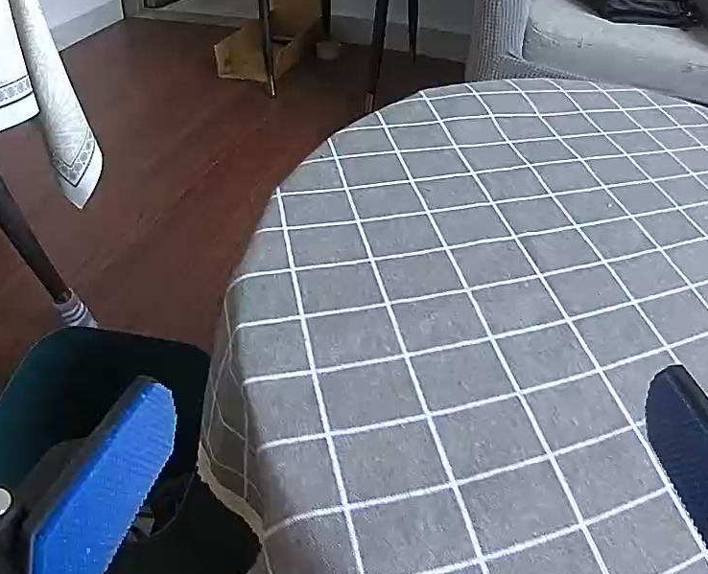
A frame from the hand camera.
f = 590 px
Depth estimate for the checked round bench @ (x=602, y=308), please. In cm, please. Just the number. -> 27.3
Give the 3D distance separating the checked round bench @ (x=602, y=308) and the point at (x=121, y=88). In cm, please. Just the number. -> 173.5
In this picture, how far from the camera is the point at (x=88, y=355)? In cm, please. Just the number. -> 59.7
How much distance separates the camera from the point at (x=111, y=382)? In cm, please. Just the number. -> 62.6
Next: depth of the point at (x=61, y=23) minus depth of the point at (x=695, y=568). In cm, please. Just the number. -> 174.9
